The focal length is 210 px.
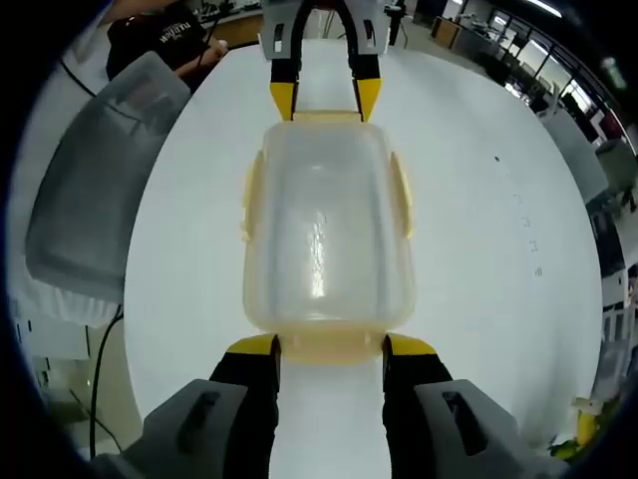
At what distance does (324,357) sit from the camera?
0.367 ft

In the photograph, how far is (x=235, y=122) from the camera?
0.263 metres

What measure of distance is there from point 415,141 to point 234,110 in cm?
28.8

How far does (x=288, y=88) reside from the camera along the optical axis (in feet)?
0.460

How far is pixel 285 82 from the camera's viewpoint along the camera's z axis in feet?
0.446

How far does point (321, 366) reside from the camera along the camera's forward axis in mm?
171

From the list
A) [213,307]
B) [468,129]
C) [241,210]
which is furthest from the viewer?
[468,129]

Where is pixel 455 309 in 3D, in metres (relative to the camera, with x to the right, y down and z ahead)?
(0.138, 0.072, 0.191)

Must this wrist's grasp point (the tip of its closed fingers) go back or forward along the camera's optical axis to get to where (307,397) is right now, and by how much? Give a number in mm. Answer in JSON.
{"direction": "forward", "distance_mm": 32}

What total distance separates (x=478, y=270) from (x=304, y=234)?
20.7cm

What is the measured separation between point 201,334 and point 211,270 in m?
0.068

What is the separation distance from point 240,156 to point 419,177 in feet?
0.753

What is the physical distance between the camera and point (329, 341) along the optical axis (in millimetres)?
112

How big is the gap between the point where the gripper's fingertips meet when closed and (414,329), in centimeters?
9.8

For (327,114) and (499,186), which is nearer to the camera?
(327,114)

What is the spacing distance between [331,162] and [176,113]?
367 mm

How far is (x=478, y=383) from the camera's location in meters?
0.161

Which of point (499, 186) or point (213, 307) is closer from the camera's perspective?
point (213, 307)

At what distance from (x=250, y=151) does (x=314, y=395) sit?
0.946ft

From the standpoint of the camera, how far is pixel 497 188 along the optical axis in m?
0.249

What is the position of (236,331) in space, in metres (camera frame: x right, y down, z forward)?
(-0.087, 0.085, 0.177)

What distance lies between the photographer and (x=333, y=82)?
305 mm

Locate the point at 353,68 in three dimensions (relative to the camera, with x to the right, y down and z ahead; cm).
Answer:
(2.2, -14.3, 12.9)

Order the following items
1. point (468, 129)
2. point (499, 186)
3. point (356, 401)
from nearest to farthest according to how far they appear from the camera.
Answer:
point (356, 401) < point (499, 186) < point (468, 129)

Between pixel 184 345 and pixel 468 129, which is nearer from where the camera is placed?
pixel 184 345

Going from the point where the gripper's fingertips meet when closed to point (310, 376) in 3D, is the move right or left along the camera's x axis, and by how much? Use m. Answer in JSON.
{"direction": "left", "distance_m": 0.027}

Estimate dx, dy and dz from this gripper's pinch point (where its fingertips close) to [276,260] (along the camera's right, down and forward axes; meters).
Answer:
(-0.055, -0.040, 0.051)
